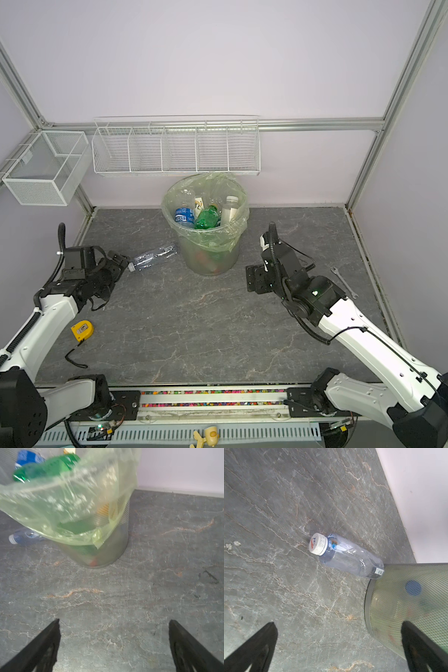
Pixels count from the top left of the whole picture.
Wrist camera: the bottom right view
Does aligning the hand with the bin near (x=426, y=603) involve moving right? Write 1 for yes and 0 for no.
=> 1
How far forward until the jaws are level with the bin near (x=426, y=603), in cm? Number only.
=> 11.1
